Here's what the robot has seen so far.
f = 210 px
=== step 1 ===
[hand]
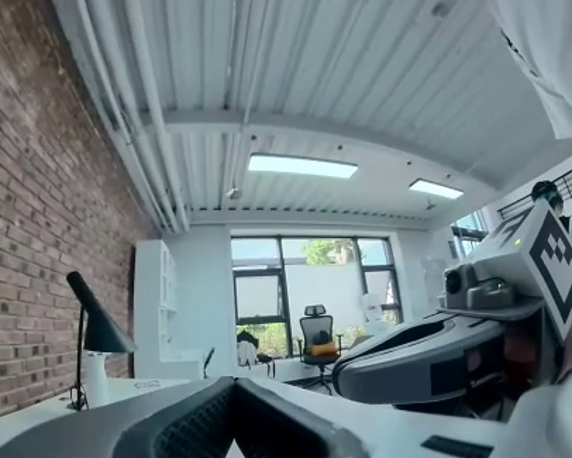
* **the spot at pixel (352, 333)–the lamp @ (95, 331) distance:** 4.31 m
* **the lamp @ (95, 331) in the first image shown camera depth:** 0.34 m
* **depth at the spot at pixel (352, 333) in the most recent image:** 3.85 m
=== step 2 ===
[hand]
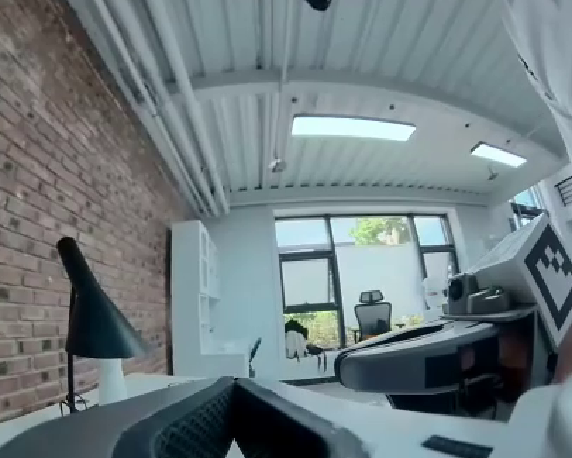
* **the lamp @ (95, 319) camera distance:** 0.23 m
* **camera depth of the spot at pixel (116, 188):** 1.01 m
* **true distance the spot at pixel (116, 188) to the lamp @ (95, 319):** 1.12 m
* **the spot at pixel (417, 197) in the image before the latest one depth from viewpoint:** 4.16 m
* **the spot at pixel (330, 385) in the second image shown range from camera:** 2.41 m
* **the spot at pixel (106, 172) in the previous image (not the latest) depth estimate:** 1.27 m
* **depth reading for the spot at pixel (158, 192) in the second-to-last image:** 2.12 m
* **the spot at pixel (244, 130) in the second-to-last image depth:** 1.91 m
